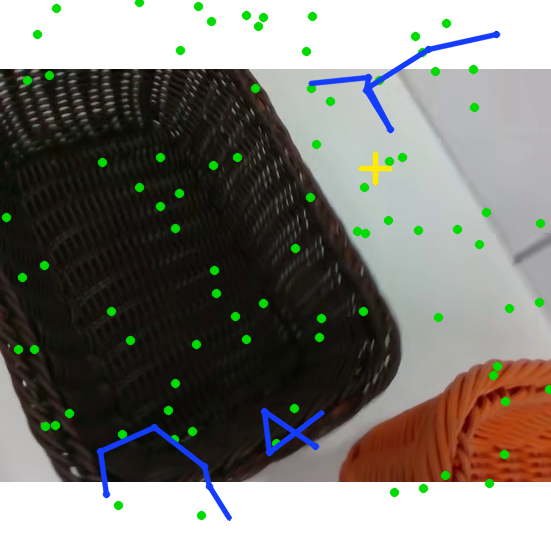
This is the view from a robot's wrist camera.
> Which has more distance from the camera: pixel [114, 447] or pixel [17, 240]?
pixel [17, 240]
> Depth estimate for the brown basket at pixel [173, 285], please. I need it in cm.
around 38.4 cm
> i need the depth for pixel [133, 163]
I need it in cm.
around 41.1 cm
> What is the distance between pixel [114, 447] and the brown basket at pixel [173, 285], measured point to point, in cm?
around 12.8 cm
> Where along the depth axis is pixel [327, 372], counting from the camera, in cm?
around 36.4 cm
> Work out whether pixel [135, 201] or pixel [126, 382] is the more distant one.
pixel [135, 201]
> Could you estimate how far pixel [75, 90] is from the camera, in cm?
around 38.6 cm
